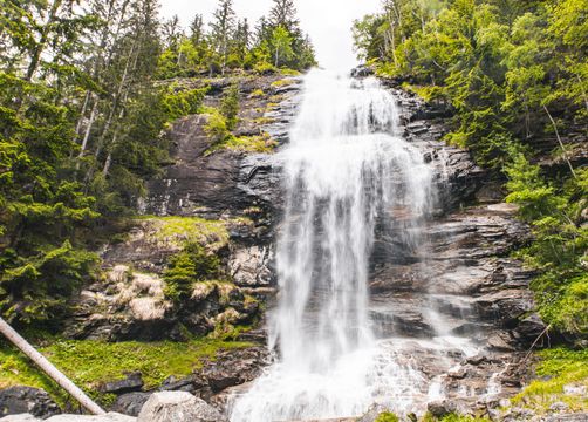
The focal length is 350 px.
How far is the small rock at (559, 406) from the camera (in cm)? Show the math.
Edge pixels: (550, 407), (569, 405)
Real size ≈ 35.4 cm
Size in pixels = √((569 − 550)² + (407 − 405)²) = 19 px
Distance from the camera = focal length × real size / size in pixels = 350 × 35.4 / 19 = 652.1 cm
